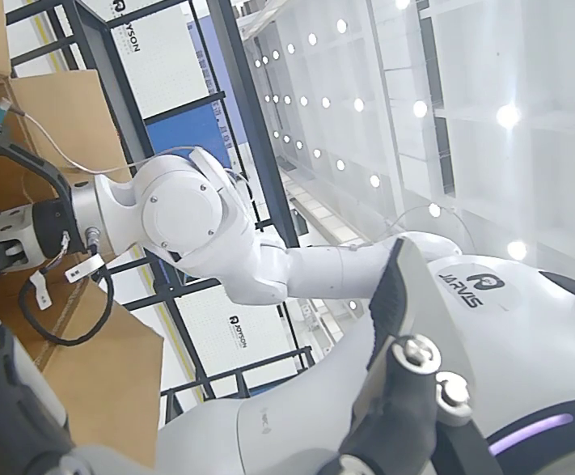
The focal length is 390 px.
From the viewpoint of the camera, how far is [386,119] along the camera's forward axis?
6.30m

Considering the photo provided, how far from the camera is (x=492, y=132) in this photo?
208.93 inches

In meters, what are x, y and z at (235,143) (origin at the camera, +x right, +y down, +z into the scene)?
(-0.412, -0.757, 3.097)

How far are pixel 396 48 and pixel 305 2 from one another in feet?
6.41

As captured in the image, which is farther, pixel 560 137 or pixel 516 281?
pixel 560 137

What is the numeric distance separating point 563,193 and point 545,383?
547.2 cm

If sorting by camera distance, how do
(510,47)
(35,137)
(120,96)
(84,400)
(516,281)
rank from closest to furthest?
(84,400) → (35,137) → (516,281) → (120,96) → (510,47)

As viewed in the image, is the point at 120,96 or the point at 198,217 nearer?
the point at 198,217

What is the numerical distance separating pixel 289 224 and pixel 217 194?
2.382ft

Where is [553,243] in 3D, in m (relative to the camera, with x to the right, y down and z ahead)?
(3.140, 0.063, 5.170)

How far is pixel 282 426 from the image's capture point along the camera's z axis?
478 millimetres

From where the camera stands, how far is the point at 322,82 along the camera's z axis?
706.1 cm

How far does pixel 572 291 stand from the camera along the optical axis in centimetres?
46.3

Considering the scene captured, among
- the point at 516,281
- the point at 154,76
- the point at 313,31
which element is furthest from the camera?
the point at 313,31

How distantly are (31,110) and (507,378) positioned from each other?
1.740ft

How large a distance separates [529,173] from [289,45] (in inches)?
170.38

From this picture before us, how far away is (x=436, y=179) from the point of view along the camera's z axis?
6143 mm

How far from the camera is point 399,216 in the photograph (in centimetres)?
675.1

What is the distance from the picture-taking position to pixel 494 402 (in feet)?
1.23

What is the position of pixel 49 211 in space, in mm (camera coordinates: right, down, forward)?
(-212, -23, 314)

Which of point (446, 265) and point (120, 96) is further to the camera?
point (120, 96)

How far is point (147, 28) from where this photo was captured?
2.65 meters

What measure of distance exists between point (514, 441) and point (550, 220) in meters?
5.67
